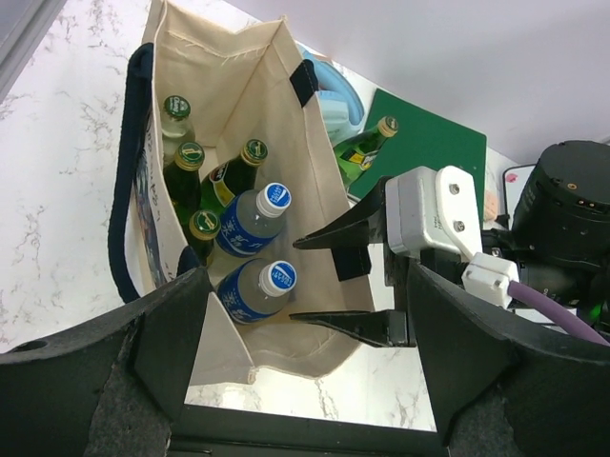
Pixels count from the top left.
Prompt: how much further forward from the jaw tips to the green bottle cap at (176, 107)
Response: around 0.27m

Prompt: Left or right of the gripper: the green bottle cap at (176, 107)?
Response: left

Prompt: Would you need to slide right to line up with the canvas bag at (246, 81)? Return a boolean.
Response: false

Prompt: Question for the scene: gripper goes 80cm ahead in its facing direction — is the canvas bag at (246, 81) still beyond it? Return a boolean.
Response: false

